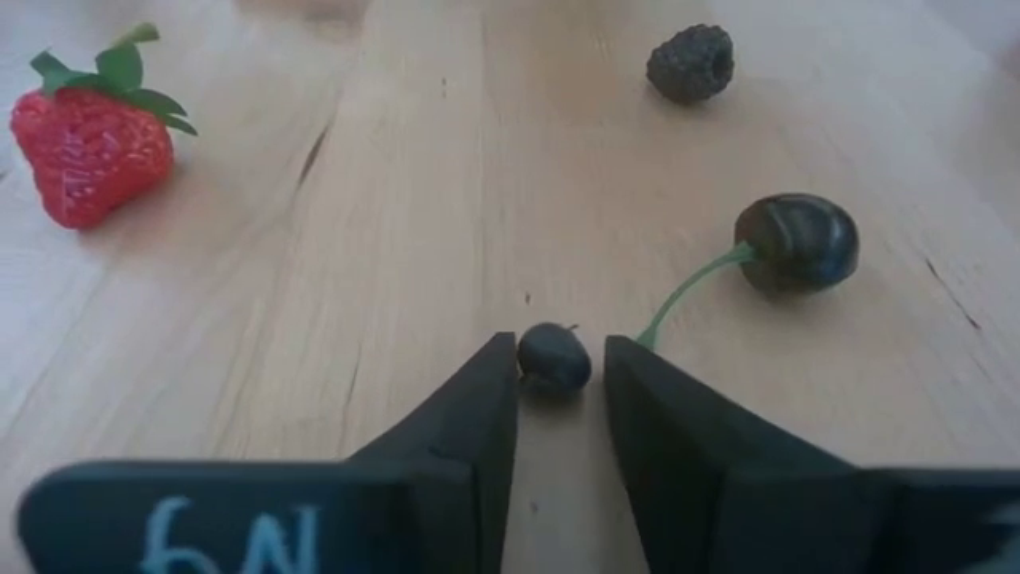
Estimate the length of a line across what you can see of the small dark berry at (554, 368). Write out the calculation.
Physical span: about 1.6 cm
Edge pixels: (554, 324), (554, 401)
Apparent span = 401 - 324 = 77 px
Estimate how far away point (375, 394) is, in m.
0.105
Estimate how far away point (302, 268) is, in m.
0.125
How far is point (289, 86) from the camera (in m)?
0.174
